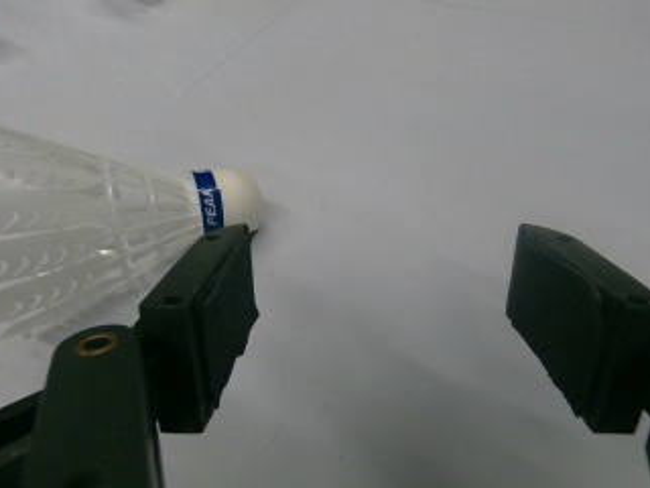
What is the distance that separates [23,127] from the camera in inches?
8.52

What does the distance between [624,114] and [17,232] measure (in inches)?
8.82

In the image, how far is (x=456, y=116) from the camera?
19.3cm

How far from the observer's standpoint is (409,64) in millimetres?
222

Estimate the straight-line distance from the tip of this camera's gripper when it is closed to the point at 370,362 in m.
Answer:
0.03

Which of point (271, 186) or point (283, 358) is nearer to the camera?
point (283, 358)

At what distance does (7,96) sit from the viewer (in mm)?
234

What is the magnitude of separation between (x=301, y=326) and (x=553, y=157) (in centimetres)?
12.1

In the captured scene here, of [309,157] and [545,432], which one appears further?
[309,157]

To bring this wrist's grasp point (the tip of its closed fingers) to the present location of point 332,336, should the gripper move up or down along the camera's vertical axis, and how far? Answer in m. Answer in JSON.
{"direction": "down", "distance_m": 0.022}

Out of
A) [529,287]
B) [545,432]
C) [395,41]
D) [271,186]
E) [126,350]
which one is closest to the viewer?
[126,350]

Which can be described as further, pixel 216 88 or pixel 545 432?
pixel 216 88

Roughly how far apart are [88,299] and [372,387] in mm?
85

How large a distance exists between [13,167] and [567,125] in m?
0.20

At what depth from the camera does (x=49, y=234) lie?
11.3 centimetres

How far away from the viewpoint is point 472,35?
234 millimetres

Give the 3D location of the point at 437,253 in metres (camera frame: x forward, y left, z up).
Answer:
(0.149, -0.039, -0.003)

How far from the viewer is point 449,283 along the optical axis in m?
0.14

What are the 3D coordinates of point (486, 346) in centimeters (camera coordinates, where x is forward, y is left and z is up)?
(12.7, -4.8, -3.0)

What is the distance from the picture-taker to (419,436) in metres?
0.11

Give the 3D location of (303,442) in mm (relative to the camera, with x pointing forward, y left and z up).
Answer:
(117, 5, -52)

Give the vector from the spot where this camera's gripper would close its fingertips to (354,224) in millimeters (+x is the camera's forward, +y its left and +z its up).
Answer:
(48, 4, 13)

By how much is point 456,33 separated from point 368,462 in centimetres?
22.0

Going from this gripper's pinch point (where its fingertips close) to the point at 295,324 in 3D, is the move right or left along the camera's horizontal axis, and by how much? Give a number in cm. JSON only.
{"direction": "left", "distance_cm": 2.3}

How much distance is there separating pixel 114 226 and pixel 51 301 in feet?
0.08

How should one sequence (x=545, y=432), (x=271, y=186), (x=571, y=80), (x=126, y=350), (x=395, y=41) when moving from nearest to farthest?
(x=126, y=350), (x=545, y=432), (x=271, y=186), (x=571, y=80), (x=395, y=41)

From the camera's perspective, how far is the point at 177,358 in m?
0.07
